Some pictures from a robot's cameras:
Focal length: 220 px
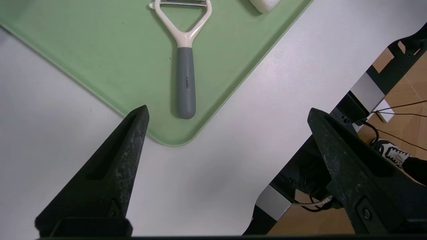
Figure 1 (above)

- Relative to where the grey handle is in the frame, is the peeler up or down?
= up
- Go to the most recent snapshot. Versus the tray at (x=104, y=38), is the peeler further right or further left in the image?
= right
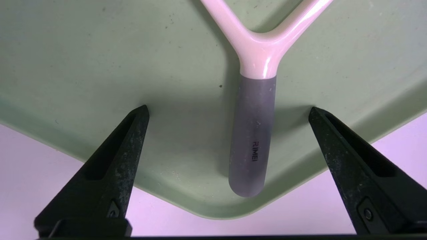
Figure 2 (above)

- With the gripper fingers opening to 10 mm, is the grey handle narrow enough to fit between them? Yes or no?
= no
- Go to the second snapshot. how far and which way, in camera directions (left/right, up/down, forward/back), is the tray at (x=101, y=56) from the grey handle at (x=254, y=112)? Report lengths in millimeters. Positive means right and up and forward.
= [-73, 27, 2]
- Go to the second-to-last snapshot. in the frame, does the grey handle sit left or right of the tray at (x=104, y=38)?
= right
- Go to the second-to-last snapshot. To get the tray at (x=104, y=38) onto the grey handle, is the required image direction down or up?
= down
